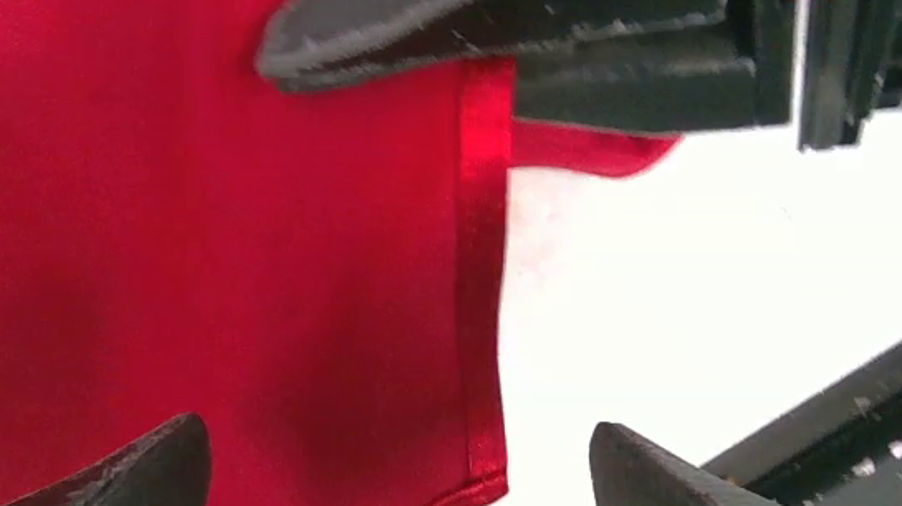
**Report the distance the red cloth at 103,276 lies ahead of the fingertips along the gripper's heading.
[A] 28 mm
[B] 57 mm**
[B] 57 mm

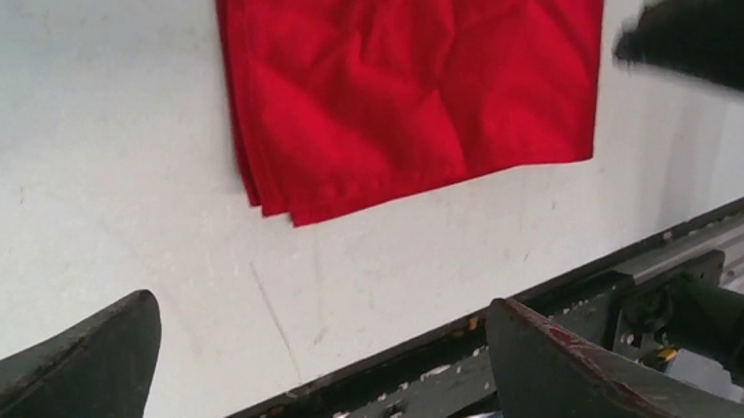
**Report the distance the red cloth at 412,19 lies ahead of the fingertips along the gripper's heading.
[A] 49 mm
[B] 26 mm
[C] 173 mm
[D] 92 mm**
[C] 173 mm

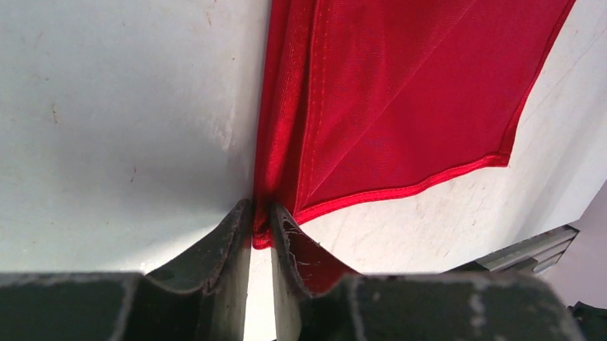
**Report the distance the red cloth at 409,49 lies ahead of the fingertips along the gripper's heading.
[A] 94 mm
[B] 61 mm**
[B] 61 mm

